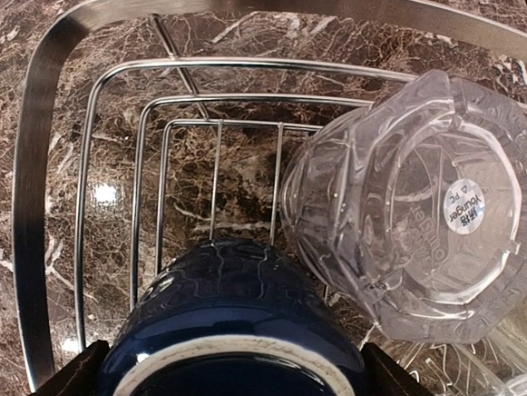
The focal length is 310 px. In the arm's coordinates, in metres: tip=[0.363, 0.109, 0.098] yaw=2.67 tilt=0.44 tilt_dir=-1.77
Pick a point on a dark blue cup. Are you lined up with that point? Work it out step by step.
Dark blue cup: at (229, 340)
Going straight down, the gripper lands at: (233, 364)
Gap right in the image ≈ 0.003 m
Gap up in the image ≈ 0.023 m
Image right, in the arm's axes = (cos(yaw), sin(yaw)) = (cos(2.67), sin(2.67)) = (-0.891, 0.454)
Image up, in the arm's axes = (-sin(yaw), cos(yaw)) = (-0.454, -0.891)
Move = gap right · image right + gap up · image up = 0.003 · (-0.891, 0.454) + 0.023 · (-0.454, -0.891) = (-0.013, -0.019) m
New position = tip + move = (0.363, 0.109) + (-0.013, -0.019) = (0.350, 0.090) m
Length of the move = √((-0.013)² + (-0.019)²) = 0.023 m
Lined up (within 0.02 m)? 0.023 ≥ 0.02, so no
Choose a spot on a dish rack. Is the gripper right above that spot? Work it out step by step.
Dish rack: at (361, 4)
Going straight down, the gripper lands at: (233, 364)
Gap right in the image ≈ 0.037 m
Gap up in the image ≈ 0.104 m
Image right, in the arm's axes = (cos(yaw), sin(yaw)) = (cos(2.67), sin(2.67)) = (-0.891, 0.454)
Image up, in the arm's axes = (-sin(yaw), cos(yaw)) = (-0.454, -0.891)
Move = gap right · image right + gap up · image up = 0.037 · (-0.891, 0.454) + 0.104 · (-0.454, -0.891) = (-0.080, -0.076) m
New position = tip + move = (0.363, 0.109) + (-0.080, -0.076) = (0.283, 0.033) m
Length of the move = √((-0.080)² + (-0.076)²) = 0.110 m
Lined up (within 0.02 m)? 0.110 ≥ 0.02, so no
